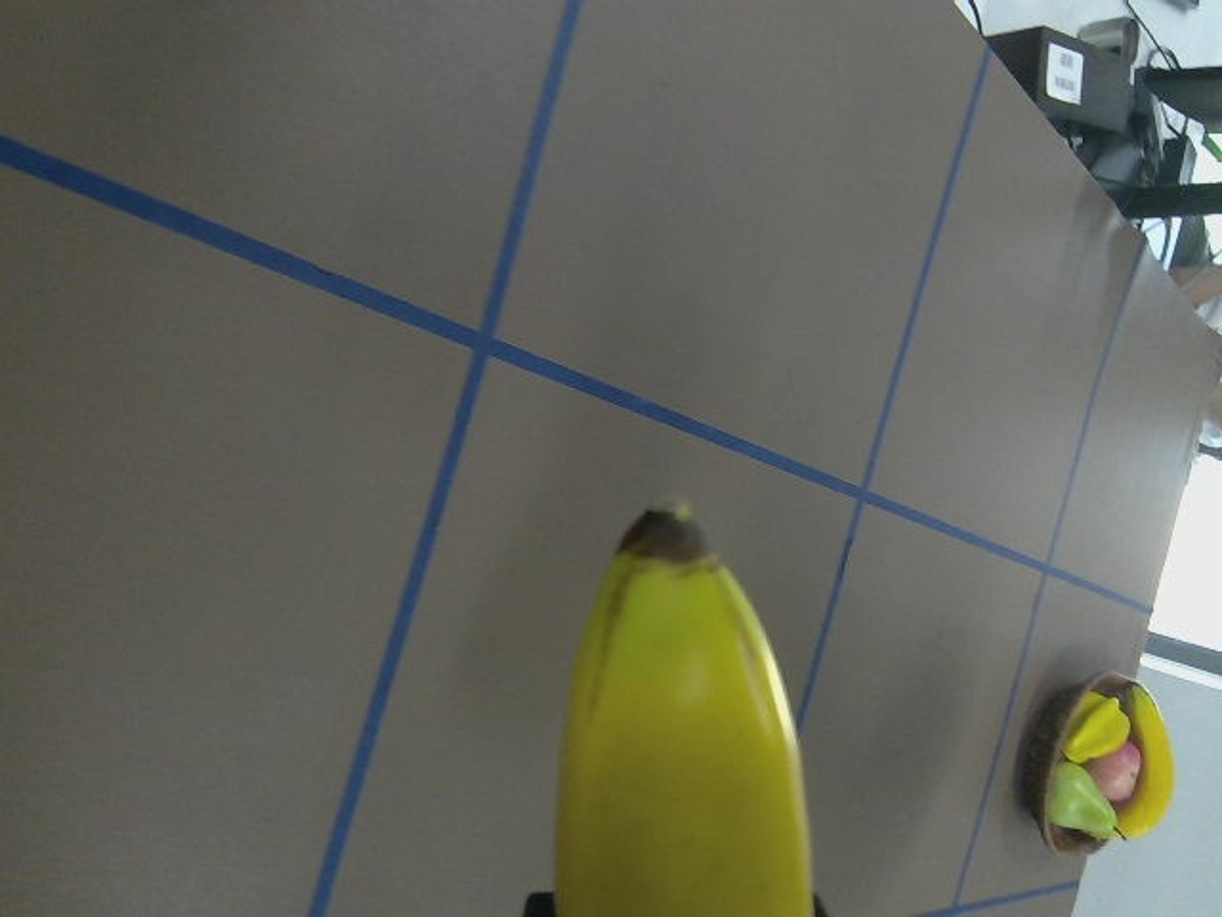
Query: In this picture, how far from the camera is the starfruit at [1096, 730] (inches)? Number only.
Result: 41.1
Query: The starfruit at [1096, 730]: how wide (inches)? Number only.
Result: 2.6
